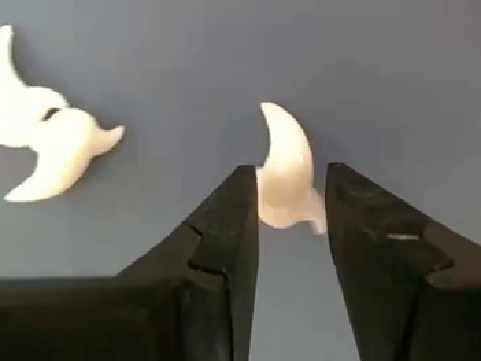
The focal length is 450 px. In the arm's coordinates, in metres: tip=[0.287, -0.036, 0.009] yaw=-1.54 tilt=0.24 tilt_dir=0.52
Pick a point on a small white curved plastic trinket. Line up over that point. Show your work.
Small white curved plastic trinket: at (287, 172)
Spot straight below the gripper: (290, 179)
Error right in the image: about -0.001 m
Error up in the image: about 0.002 m
Image right, in the arm's axes = (cos(yaw), sin(yaw)) = (cos(-1.54), sin(-1.54)) = (0.031, -1.000)
Image up, in the arm's axes = (-sin(yaw), cos(yaw)) = (1.000, 0.031)
Move = error right * image right + error up * image up = -0.001 * (0.031, -1.000) + 0.002 * (1.000, 0.031) = (0.002, 0.001) m
Target = tip + move = (0.287, -0.036) + (0.002, 0.001) = (0.289, -0.035) m
Length of the move = sqrt(0.002^2 + 0.001^2) = 0.002 m
Lined up before the move (within 0.02 m)? 0.002 < 0.02, so yes
